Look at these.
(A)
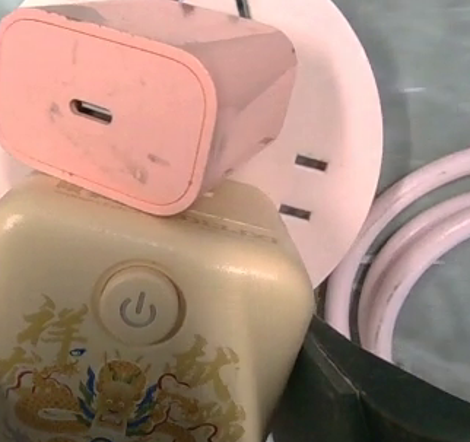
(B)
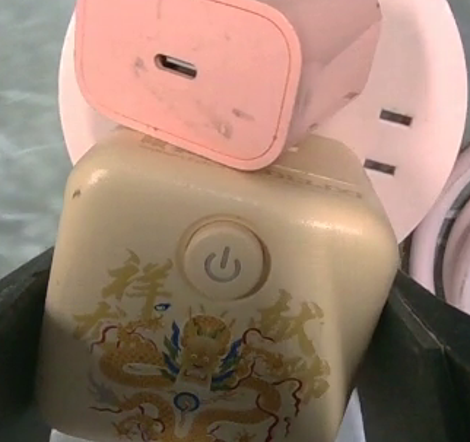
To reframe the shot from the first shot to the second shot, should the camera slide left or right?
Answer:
left
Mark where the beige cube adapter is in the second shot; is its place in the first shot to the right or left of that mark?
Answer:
left
